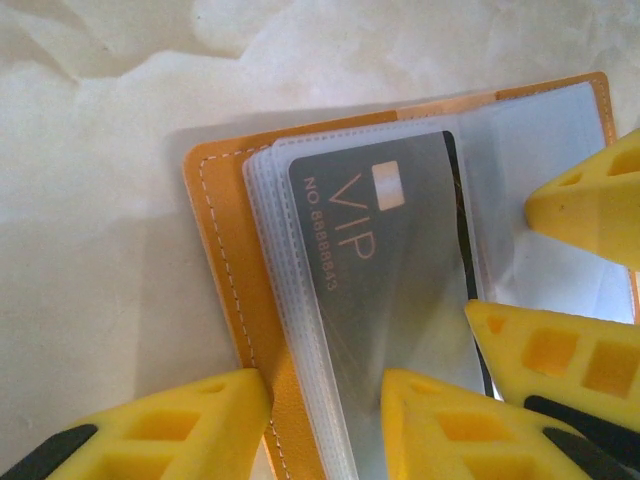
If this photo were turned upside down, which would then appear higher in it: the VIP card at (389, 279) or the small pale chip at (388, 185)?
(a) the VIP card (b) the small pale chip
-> (a) the VIP card
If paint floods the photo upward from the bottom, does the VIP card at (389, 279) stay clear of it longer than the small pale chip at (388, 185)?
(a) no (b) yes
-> (a) no
